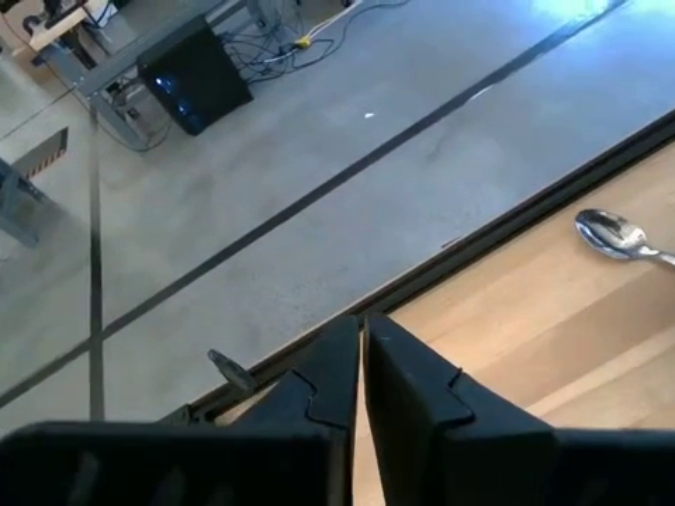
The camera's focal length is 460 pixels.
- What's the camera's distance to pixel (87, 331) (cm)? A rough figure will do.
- Roughly 202 centimeters from the viewpoint.
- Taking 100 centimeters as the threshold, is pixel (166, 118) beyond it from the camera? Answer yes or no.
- Yes.
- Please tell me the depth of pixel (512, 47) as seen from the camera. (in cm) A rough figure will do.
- Somewhere near 204 centimeters.
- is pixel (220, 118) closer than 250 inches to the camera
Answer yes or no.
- Yes.
